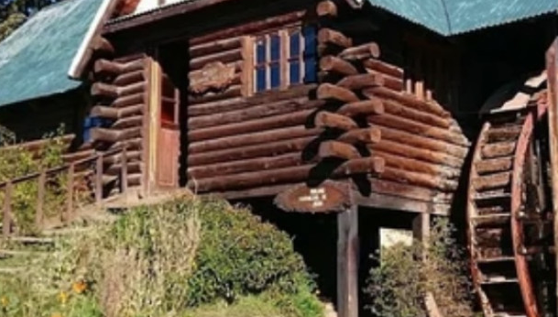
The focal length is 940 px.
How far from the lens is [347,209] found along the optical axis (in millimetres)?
13622

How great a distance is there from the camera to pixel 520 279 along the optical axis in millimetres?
14139

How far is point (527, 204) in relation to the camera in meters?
16.5

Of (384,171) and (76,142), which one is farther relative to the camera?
(76,142)

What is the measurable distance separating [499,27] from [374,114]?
2.62 meters

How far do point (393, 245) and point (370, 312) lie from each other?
4.10ft

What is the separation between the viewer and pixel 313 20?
14751 mm

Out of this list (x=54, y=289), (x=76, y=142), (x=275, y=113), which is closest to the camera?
(x=54, y=289)

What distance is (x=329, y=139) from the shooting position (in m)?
14.0

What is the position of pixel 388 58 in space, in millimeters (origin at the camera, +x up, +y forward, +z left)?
(1572, 14664, -1723)

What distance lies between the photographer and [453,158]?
630 inches

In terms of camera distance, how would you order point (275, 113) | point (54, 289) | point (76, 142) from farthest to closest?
1. point (76, 142)
2. point (275, 113)
3. point (54, 289)

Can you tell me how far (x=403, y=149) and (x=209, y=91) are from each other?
3.62 m

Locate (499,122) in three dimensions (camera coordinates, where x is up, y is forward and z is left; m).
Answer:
(0.61, 15.59, -3.71)

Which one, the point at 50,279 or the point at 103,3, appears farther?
the point at 103,3

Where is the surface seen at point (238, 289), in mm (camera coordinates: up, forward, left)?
(-1772, 12824, 535)

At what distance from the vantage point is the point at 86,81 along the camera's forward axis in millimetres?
18767

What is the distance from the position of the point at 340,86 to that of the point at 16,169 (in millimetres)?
8533

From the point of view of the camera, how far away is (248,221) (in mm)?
14007

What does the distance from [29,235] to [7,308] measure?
17.3ft

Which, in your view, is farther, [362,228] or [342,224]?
[362,228]

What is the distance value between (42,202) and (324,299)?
5421mm

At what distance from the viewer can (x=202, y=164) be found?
52.8 feet
